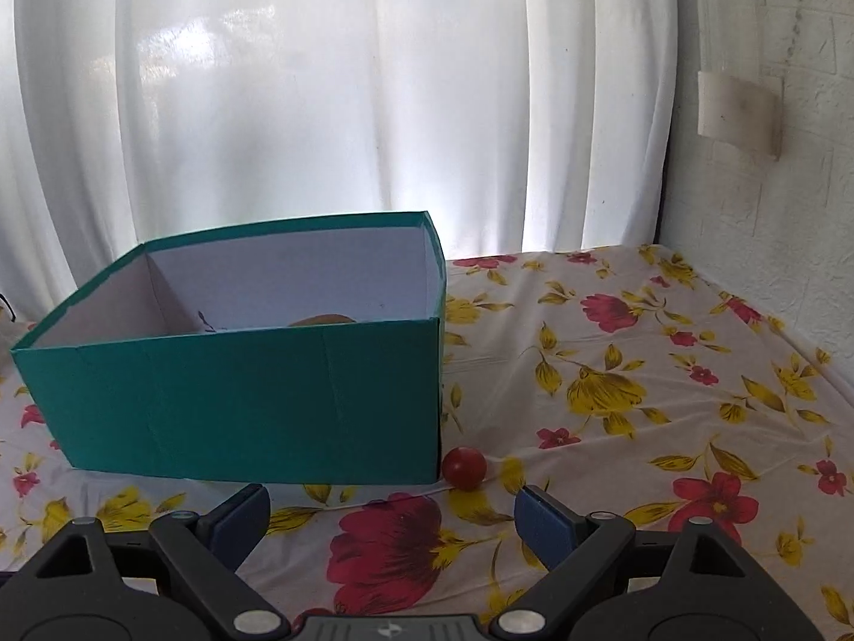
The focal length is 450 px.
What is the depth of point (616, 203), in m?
0.54
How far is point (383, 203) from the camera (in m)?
0.51
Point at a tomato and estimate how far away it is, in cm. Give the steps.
Pixel: (465, 466)
Edge pixels: (442, 460), (485, 475)
Size in the image = sqrt((485 - 442)^2 + (475 - 460)^2) = 46 px
Actual size ≈ 2.6 cm
Distance from the camera = focal length * actual size / size in the image = 450 * 2.6 / 46 = 25.4 cm
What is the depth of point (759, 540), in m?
0.19
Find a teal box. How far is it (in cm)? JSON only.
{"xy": [174, 366], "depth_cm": 21.8}
